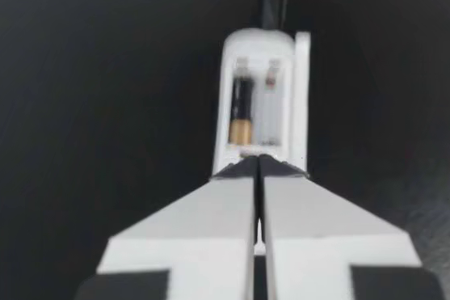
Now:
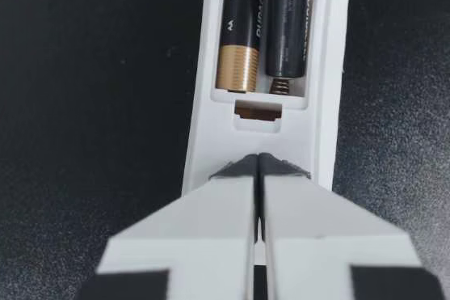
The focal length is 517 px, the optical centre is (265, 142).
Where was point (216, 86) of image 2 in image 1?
[228, 142]
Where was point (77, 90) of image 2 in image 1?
[141, 161]
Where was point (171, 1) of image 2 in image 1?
[199, 106]
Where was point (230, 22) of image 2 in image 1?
[236, 109]
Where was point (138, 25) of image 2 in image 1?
[179, 121]
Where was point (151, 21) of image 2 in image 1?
[187, 118]
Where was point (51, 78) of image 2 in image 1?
[125, 155]
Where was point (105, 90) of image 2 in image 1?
[158, 160]
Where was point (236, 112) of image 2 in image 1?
[240, 156]
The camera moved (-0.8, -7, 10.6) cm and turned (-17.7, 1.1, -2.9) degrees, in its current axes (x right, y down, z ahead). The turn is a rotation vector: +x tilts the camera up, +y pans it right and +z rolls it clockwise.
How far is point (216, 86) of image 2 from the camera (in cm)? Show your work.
In image 1: (228, 142)
Lens distortion: small
Without the rotation = (228, 142) rotated by (17.7, -1.1, 2.9) degrees = (220, -25)
Shift in y = -25 − 86 = -111 px
Pixels from centre = -25 − 142 = -167 px
Depth = (focal length × move down − pixels from centre × move ahead) / shift = (517 × (-7) − (-167) × 10.6) / (-111) = (-3619 − (-1770.2)) / (-111) = -1848.8 / (-111) = 16.7 cm
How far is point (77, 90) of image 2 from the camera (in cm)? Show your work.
In image 1: (141, 161)
Lens distortion: small
Without the rotation = (141, 161) rotated by (17.7, -1.1, 2.9) degrees = (129, -10)
Shift in y = -10 − 90 = -100 px
Pixels from centre = -10 − 142 = -152 px
Depth = (focal length × move down − pixels from centre × move ahead) / shift = (517 × (-7) − (-152) × 10.6) / (-100) = (-3619 − (-1611.2)) / (-100) = -2007.8 / (-100) = 20.1 cm
